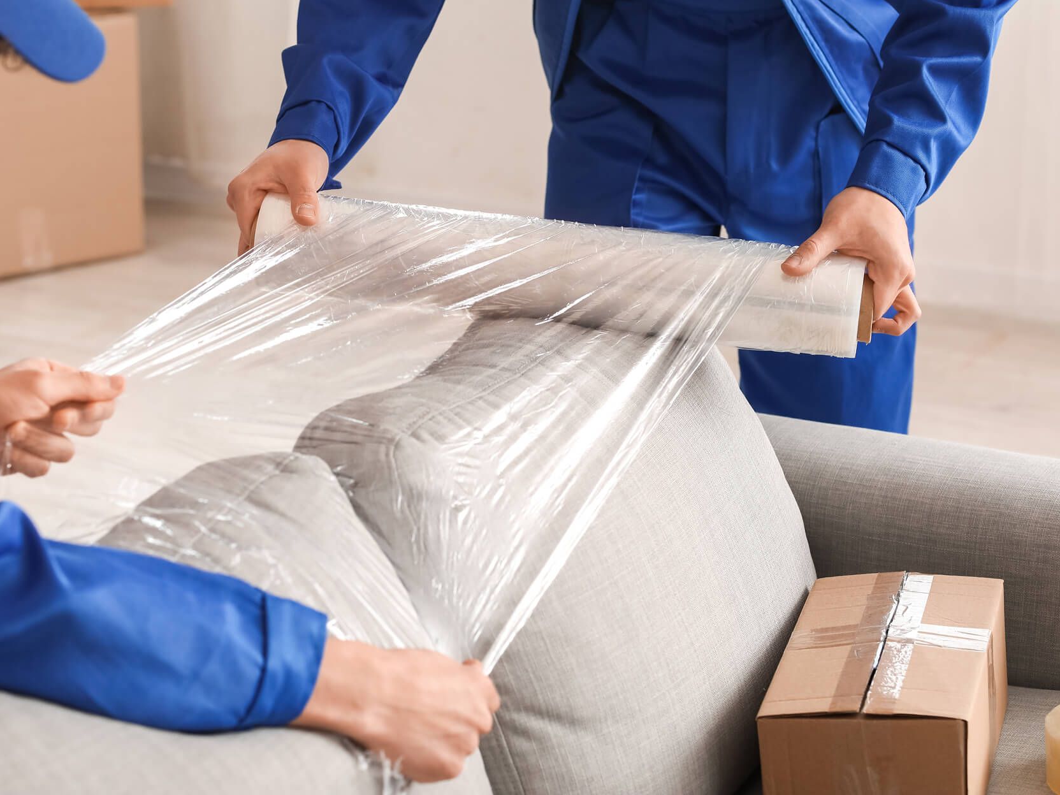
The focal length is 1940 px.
**Question:** Check the length of the hand holding film roll near (584, 273). Roughly is fine. Don't use digits.
**Answer:** Fifty-one centimetres.

**Question:** The hand holding film roll near (584, 273) vs the plastic-wrapped cushion near (278, 540), which is nearer the lens?
**Answer:** The plastic-wrapped cushion.

**Question:** what depth is the blue trousers at
Roughly is fine. Don't use digits.
**Answer:** One hundred eighty-one centimetres.

